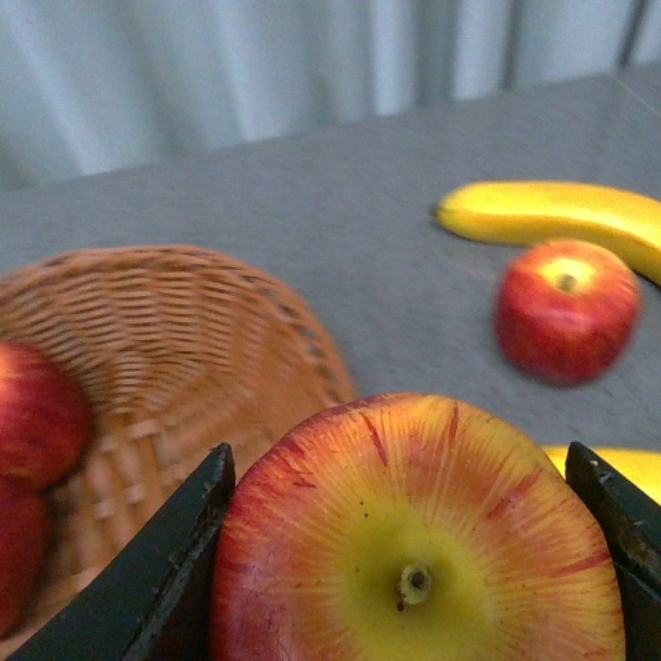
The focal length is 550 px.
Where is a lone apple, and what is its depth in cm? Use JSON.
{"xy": [568, 307], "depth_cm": 25.6}
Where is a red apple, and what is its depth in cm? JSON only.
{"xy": [416, 539], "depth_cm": 7.6}
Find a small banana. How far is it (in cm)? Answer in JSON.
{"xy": [616, 234], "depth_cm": 33.1}
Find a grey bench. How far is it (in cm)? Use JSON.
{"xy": [354, 193], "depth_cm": 42.1}
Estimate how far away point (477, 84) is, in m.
0.490
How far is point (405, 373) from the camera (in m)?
0.310
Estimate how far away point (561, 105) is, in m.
0.479
